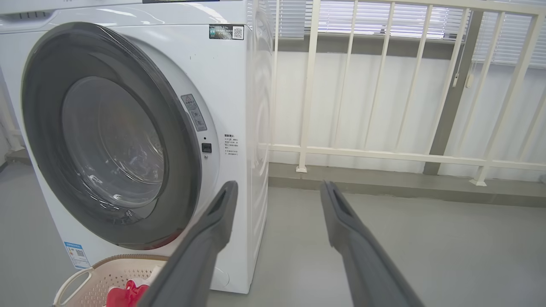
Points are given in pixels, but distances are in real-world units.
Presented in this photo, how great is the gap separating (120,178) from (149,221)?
0.160 m

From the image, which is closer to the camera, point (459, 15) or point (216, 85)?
point (216, 85)

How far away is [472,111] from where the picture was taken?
3.967 feet

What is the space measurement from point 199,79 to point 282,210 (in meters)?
0.825

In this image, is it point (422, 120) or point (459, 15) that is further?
point (422, 120)

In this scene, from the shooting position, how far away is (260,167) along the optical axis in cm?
68.7

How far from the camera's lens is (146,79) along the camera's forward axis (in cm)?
39.6

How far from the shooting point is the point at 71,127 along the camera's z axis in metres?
0.511

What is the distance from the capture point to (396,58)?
125.1 cm

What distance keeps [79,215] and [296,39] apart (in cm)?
134.2

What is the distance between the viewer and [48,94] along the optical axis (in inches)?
17.64

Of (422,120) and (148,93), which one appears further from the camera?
(422,120)

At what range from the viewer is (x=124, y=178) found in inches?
22.62

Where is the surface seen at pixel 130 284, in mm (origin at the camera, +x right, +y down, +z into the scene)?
(-373, 305, 545)

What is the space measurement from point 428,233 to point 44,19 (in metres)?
1.476

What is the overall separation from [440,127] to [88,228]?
189.3 centimetres

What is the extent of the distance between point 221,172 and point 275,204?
711mm

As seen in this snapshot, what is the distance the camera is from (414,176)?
4.755 feet

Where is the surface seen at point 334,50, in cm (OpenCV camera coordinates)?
(39.1, -73.1, 128.3)

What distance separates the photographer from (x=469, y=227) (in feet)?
3.318

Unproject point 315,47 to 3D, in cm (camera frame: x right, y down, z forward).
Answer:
(24.5, -68.1, 116.7)

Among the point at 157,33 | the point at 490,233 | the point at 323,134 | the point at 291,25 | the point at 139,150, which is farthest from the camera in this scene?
the point at 323,134

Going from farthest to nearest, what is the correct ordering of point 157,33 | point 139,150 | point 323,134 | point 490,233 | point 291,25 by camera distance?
point 323,134
point 291,25
point 490,233
point 139,150
point 157,33
